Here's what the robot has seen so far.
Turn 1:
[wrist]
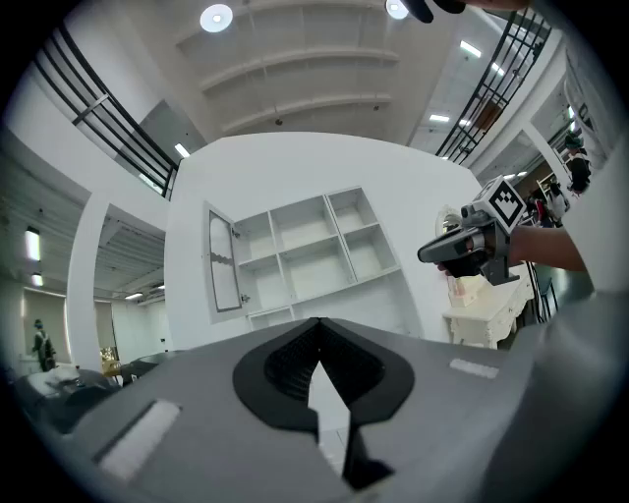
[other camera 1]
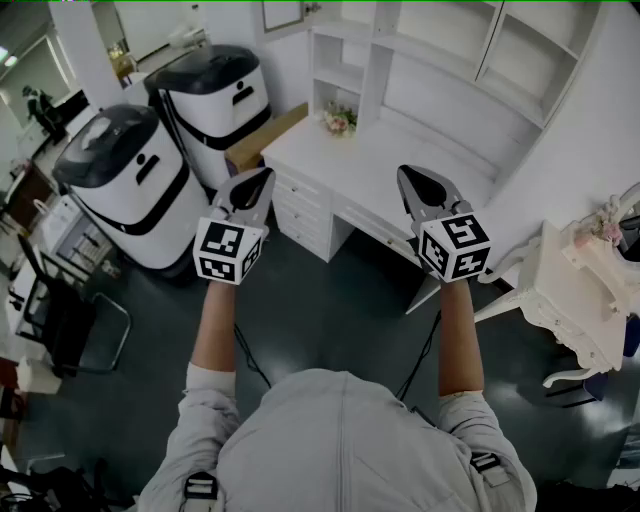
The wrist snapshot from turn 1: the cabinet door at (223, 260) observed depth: 0.74 m.
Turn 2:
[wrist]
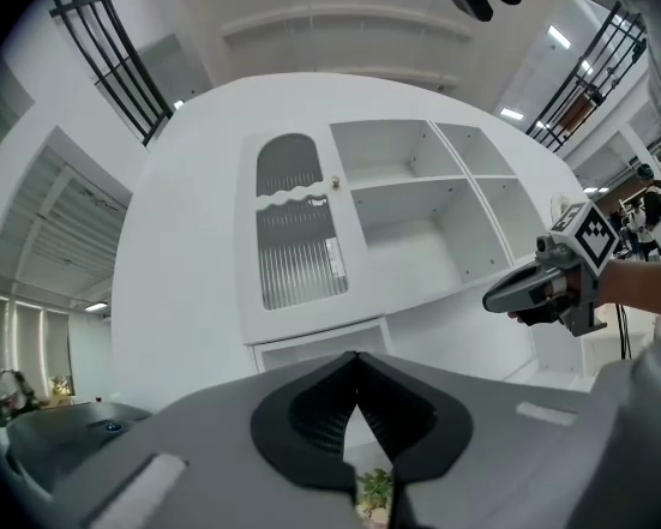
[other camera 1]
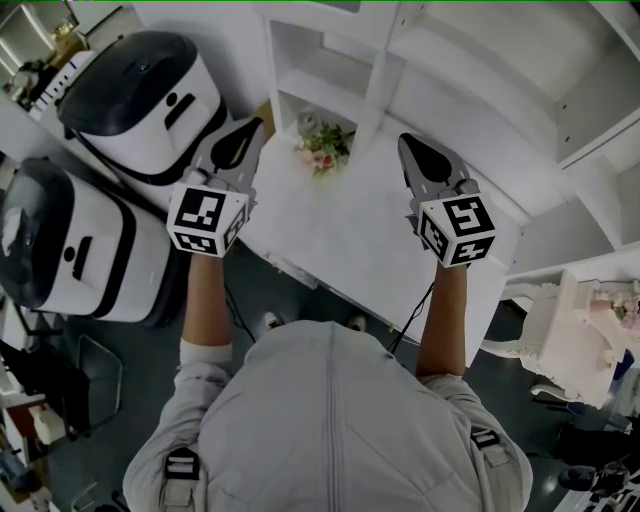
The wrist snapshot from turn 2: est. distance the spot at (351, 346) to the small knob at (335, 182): 0.49 m.
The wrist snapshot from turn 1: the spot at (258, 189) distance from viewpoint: 1.29 m.
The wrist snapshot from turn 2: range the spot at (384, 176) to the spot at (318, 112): 0.61 m.
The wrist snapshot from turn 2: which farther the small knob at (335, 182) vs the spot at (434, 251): The spot at (434, 251).
